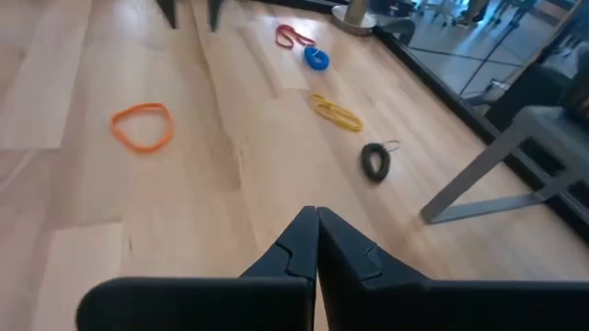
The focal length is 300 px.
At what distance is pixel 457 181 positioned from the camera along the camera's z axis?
0.259m

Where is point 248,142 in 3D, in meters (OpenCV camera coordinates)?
(-0.046, -0.026, 0.307)

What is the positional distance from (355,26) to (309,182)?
45.7 centimetres

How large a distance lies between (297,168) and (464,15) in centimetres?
470.1

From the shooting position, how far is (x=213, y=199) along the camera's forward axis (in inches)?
9.75

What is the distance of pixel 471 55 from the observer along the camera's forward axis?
3814 millimetres

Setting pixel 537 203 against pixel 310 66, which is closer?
pixel 537 203

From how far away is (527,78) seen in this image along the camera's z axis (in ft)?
6.909

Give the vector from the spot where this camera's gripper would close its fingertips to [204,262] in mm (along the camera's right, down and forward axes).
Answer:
(-72, 49, 100)

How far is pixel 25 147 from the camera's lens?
23.2 cm

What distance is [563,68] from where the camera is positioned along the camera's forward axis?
2209 mm

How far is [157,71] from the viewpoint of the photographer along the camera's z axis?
0.347m

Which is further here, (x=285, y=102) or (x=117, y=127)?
(x=285, y=102)

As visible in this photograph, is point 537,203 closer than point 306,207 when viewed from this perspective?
No

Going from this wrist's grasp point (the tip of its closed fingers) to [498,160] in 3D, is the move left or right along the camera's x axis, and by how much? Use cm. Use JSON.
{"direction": "right", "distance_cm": 14.9}

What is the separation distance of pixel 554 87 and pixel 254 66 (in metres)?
2.373

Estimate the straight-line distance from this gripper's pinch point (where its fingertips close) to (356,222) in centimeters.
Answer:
17.4

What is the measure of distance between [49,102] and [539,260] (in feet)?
1.656

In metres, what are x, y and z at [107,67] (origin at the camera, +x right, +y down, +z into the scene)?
(-0.205, -0.111, 0.326)

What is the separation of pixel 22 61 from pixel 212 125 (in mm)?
199

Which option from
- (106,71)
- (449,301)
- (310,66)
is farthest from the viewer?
(310,66)

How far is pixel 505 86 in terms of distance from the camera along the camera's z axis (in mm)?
2908

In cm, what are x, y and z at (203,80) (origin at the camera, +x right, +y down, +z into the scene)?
(-10.7, -10.6, 36.0)

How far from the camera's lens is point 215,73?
1.240 feet

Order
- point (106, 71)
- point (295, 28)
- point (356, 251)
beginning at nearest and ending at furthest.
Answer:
point (356, 251) → point (106, 71) → point (295, 28)

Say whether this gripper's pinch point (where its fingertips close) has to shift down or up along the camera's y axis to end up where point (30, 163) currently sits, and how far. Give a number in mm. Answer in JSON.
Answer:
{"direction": "up", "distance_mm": 22}

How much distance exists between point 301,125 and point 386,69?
28.5 centimetres
